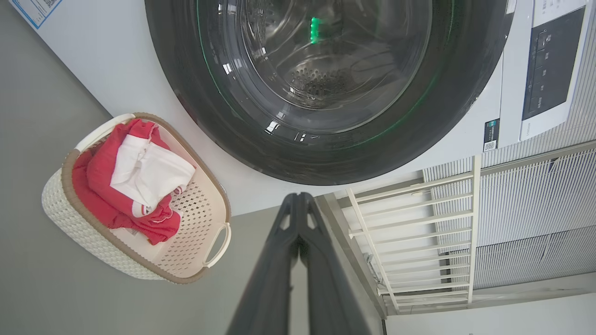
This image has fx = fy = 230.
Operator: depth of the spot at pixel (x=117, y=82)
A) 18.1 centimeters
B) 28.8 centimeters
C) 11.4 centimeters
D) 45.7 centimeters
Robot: D
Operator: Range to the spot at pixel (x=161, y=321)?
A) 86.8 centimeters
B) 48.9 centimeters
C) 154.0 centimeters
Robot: B
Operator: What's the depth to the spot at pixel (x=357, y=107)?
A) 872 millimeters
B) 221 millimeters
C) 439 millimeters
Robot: C
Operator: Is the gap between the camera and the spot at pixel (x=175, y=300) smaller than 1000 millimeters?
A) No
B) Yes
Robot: B
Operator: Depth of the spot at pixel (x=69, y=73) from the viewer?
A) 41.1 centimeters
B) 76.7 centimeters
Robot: A
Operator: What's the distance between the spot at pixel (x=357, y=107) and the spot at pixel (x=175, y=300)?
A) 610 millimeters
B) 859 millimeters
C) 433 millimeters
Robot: A
